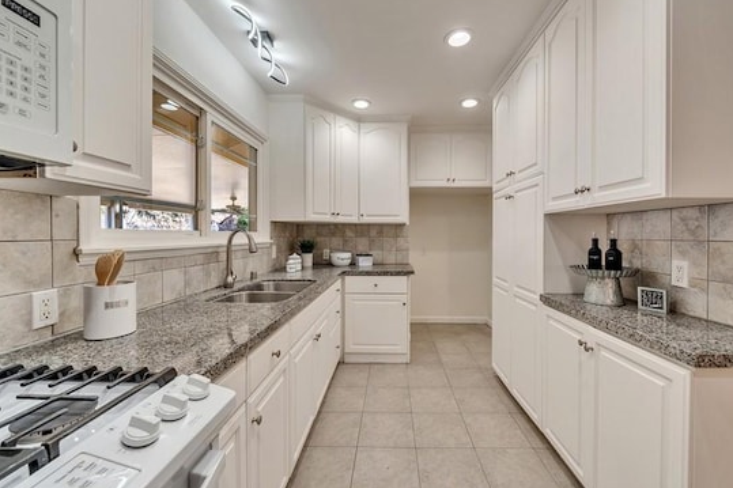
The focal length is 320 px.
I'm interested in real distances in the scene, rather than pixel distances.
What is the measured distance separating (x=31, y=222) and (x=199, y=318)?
574 millimetres

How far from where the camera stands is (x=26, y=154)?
0.64 metres

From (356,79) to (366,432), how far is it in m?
2.52

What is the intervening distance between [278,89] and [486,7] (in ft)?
5.93

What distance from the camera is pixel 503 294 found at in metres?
2.28

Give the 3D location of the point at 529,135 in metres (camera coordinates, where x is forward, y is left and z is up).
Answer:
(1.91, -1.02, 0.68)

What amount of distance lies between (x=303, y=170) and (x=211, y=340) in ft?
7.21

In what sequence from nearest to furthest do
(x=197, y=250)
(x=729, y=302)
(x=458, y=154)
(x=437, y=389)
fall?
(x=729, y=302) → (x=197, y=250) → (x=437, y=389) → (x=458, y=154)

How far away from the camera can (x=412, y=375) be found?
9.02 feet

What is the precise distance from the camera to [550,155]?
169 centimetres

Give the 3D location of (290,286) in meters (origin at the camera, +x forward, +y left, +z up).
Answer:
(2.46, 0.55, -0.31)

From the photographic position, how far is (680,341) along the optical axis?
3.12 ft

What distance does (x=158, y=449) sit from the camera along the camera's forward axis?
0.53 m

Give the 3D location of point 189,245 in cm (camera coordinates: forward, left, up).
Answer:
(179, 93, 0)

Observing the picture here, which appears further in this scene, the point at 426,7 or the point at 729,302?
the point at 426,7

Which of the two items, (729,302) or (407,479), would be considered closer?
(729,302)

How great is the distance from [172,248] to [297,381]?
0.90 meters

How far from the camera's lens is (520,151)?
2.04 meters

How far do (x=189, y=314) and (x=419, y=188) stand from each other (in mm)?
2880

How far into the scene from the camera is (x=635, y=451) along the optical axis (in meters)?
1.05

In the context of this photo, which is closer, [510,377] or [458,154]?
[510,377]

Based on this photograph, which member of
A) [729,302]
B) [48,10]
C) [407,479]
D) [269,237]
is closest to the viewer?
[48,10]

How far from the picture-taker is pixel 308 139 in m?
3.02
